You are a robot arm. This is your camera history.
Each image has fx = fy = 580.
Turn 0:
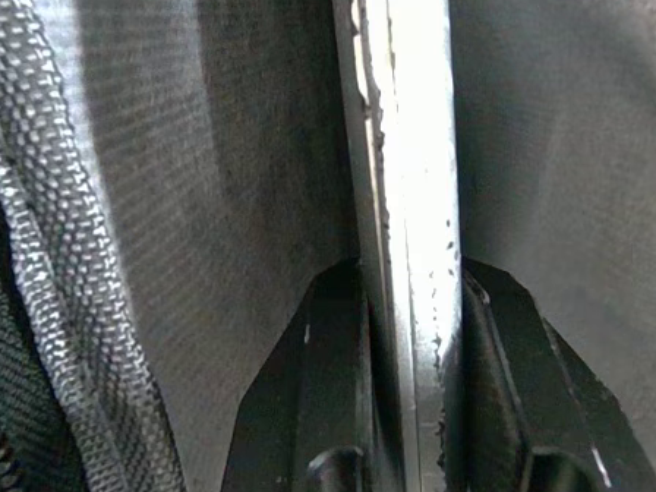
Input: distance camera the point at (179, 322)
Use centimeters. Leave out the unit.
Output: 8.7
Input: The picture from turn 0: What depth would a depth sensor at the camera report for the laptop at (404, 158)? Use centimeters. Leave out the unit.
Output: 6.5
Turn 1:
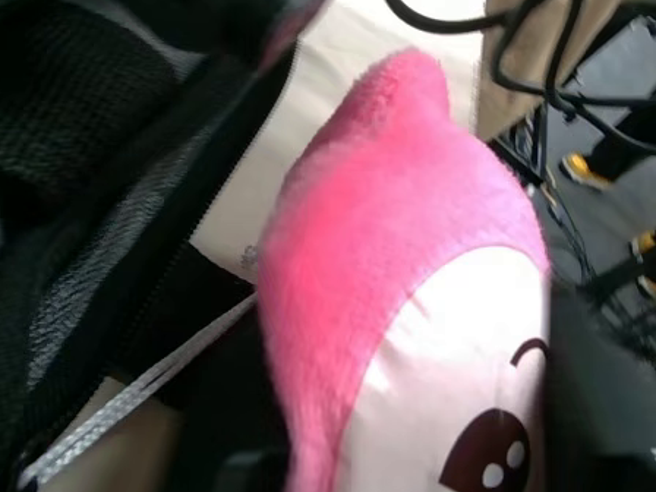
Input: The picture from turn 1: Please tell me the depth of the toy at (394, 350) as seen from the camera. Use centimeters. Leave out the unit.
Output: 5.9
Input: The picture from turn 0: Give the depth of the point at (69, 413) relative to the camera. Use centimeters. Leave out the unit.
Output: 7.5
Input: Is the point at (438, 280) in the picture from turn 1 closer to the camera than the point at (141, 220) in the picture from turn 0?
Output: yes
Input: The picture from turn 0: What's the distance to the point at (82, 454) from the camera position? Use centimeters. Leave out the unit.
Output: 7.8
